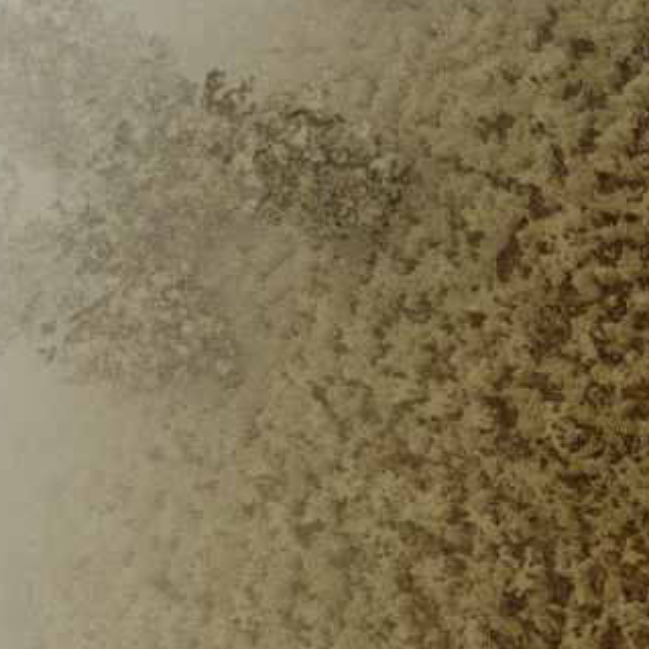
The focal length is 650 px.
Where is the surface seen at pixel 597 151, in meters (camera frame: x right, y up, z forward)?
(4.00, 2.62, 9.69)

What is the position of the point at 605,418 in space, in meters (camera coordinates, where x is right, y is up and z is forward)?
(3.11, -0.96, 7.94)

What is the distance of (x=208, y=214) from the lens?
13233 mm

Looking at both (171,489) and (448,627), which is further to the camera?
(171,489)

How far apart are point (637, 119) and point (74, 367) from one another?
390 inches

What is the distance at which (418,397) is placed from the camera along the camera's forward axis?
10339 mm

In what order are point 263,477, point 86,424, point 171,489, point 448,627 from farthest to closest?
point 86,424, point 171,489, point 263,477, point 448,627

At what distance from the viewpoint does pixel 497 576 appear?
8.53 meters

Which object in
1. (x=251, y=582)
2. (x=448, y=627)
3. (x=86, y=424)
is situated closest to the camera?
(x=448, y=627)

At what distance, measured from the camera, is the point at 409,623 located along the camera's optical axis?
9.43m

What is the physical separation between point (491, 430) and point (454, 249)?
2.78 meters

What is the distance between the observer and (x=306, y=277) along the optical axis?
1281 cm

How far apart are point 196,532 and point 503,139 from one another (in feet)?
28.9

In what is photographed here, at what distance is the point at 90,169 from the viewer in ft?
41.1

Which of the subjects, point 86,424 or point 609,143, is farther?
point 86,424

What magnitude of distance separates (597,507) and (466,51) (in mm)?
7886

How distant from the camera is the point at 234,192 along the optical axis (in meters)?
9.96

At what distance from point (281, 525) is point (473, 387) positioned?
3.85 meters

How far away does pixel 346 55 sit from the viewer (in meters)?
14.5

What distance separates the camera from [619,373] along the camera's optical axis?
828 centimetres

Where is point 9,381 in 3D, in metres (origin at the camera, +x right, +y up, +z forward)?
(-10.25, -1.73, 20.88)

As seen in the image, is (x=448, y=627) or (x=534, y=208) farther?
(x=534, y=208)

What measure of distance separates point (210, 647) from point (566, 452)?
261 inches
